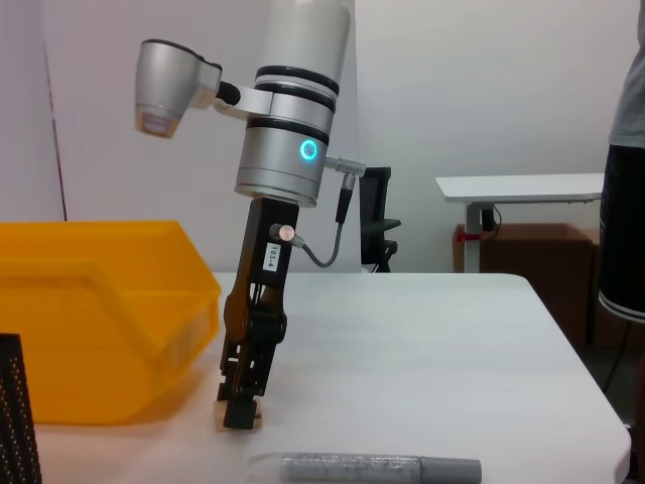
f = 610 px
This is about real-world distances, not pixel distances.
direct distance the point at (550, 172)–the point at (407, 98):
69.2 centimeters.
the point at (481, 388) camera distance:
46.0 centimeters.
viewer distance to the point at (407, 98):
267.0 centimeters.
distance camera to the point at (550, 172):
265.4 centimeters.
sensor-to-point at (223, 236) distance:
83.8 centimeters.
nearer item, the point at (556, 117) vs the point at (93, 392):
The point at (93, 392).
